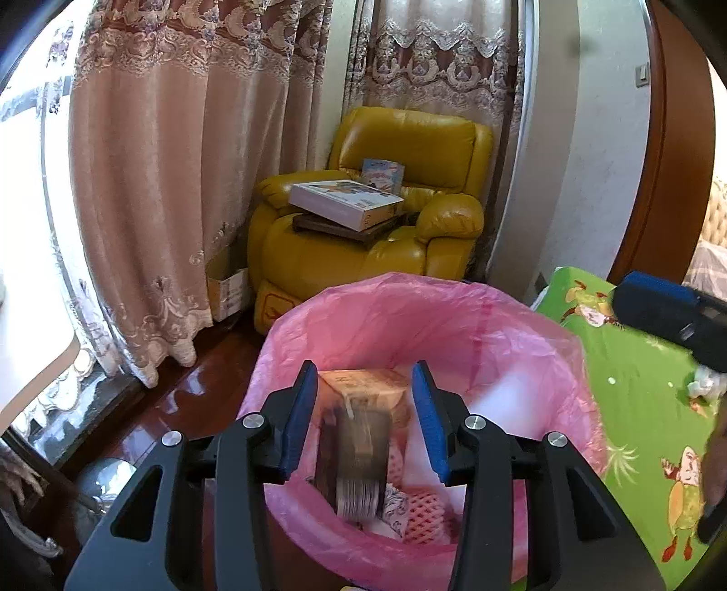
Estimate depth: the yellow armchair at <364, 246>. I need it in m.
0.901 m
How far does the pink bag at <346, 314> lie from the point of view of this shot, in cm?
24.3 cm
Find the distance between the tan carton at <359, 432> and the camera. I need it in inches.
8.1 in
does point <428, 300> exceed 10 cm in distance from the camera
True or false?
True
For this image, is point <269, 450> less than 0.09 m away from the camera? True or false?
True
